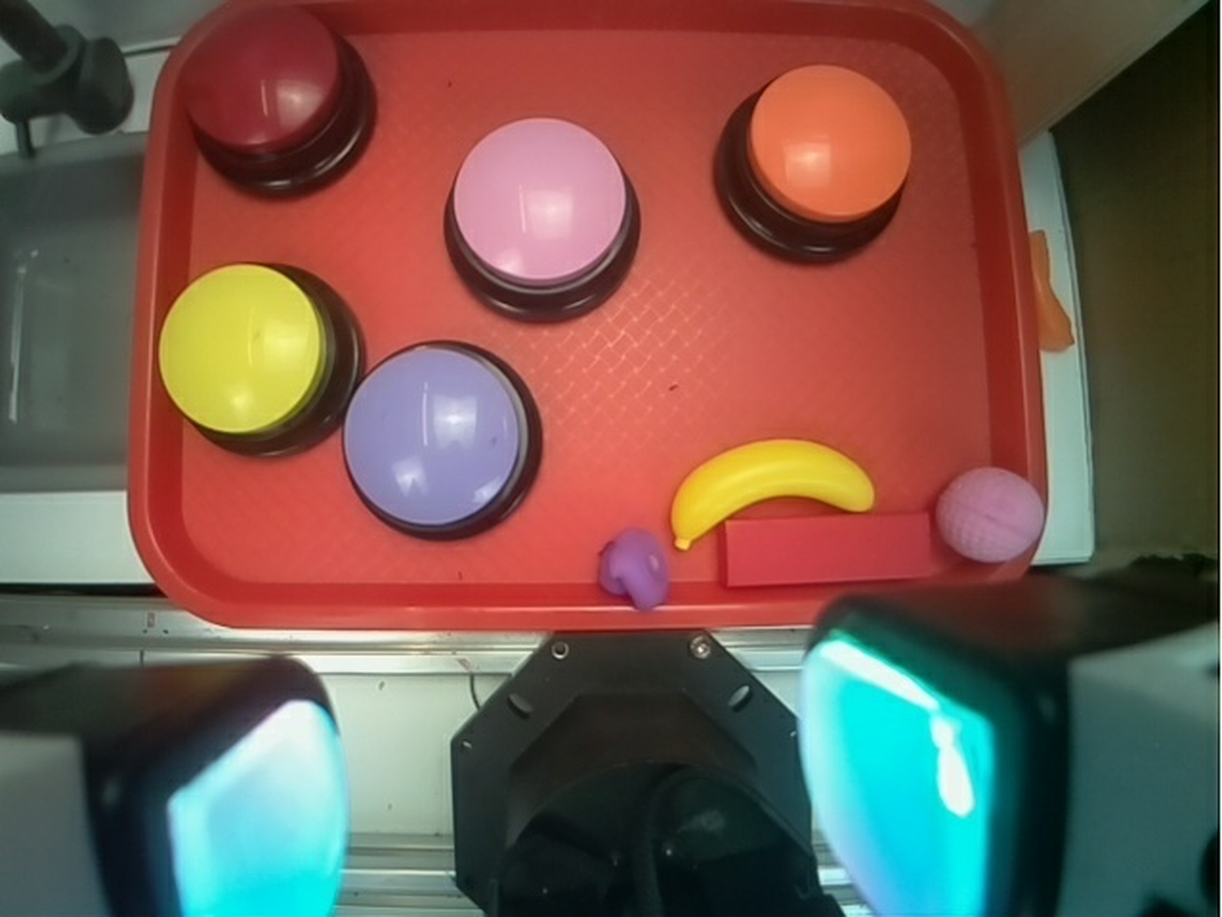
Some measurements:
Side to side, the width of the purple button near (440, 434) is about 75 millimetres.
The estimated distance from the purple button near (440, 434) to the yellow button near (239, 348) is 87 millimetres.
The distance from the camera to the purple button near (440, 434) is 239 millimetres.
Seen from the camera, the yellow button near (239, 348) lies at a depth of 241 millimetres.
